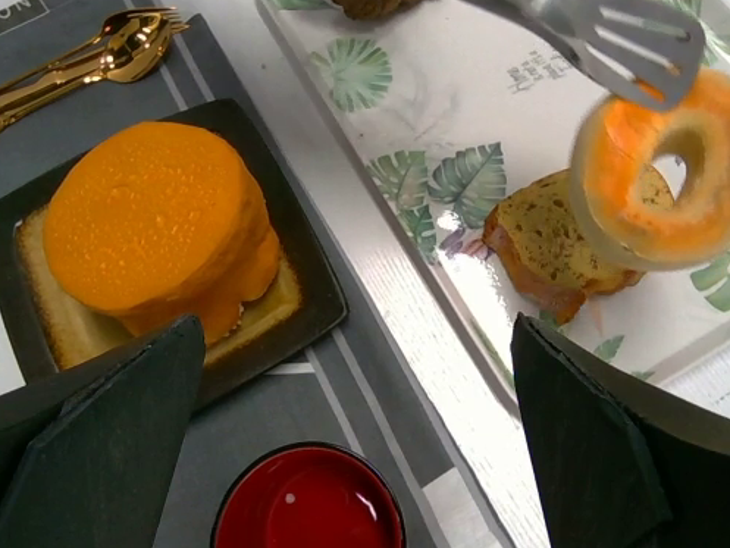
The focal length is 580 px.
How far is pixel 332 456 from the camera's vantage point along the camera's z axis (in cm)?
28.0

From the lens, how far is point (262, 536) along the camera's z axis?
0.33m

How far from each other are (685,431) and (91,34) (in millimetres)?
513

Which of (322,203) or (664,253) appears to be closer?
(664,253)

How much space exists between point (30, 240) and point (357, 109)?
0.25 metres

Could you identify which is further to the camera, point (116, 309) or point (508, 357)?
point (508, 357)

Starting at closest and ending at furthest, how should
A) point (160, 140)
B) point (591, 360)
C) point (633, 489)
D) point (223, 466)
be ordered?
point (633, 489), point (591, 360), point (160, 140), point (223, 466)

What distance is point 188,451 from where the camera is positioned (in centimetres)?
35.5

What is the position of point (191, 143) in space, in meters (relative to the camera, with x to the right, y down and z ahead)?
(-0.096, -0.073, 0.320)

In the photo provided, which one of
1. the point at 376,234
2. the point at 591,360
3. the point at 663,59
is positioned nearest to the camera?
the point at 591,360

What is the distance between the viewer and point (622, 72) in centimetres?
24.5

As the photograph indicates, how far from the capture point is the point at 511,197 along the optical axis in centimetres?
36.9

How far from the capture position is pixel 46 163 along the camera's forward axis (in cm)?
42.9

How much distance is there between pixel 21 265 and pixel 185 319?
0.31 meters

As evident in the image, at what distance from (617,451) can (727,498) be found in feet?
0.09

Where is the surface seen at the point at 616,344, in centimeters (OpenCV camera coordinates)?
(15.9, 4.4, 35.8)

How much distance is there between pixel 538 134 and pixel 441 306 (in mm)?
146

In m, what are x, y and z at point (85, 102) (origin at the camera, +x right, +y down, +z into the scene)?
(-0.215, -0.133, 0.445)

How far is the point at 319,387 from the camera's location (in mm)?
363

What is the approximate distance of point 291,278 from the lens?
37.2 centimetres

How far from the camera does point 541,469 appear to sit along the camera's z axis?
0.12 m

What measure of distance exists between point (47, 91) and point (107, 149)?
171mm

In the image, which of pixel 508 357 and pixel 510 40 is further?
pixel 510 40
